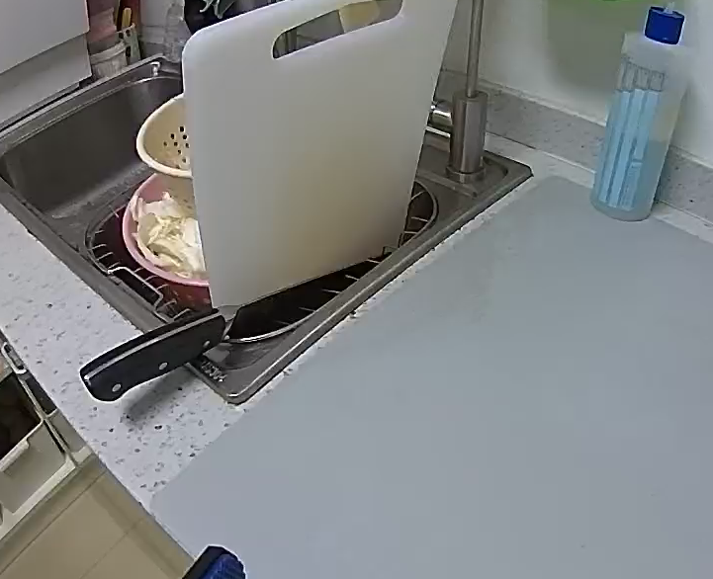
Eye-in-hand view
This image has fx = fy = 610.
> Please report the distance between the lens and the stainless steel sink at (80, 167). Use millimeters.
about 947 mm
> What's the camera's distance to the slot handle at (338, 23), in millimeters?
about 408 mm
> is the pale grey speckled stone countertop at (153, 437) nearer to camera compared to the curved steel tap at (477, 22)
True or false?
true
